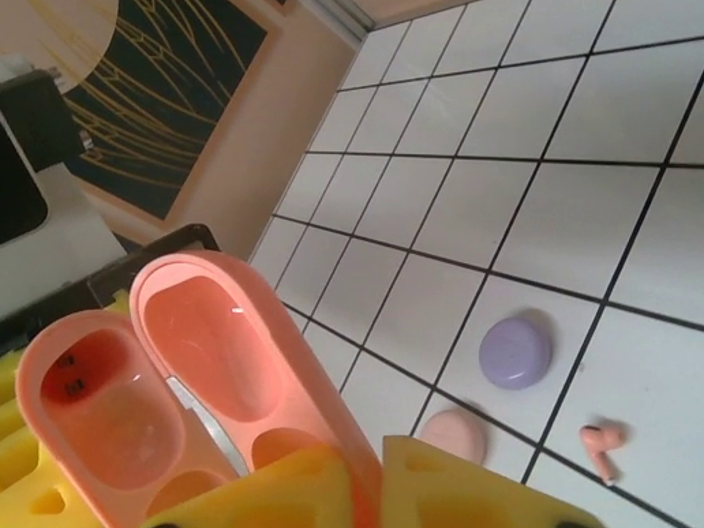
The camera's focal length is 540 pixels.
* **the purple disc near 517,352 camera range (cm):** 34.9
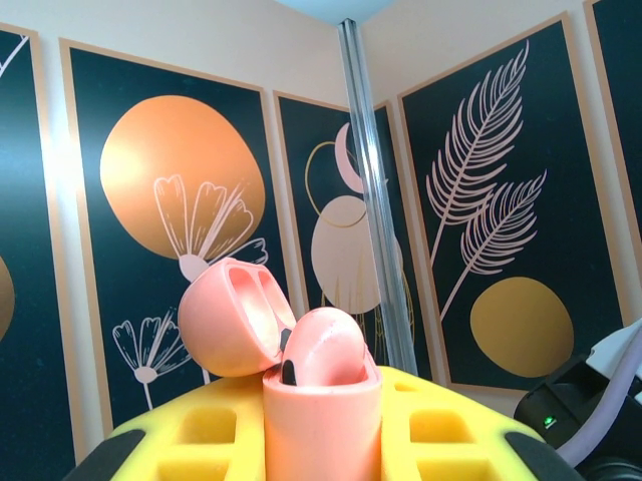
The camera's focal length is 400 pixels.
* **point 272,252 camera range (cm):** 69.9
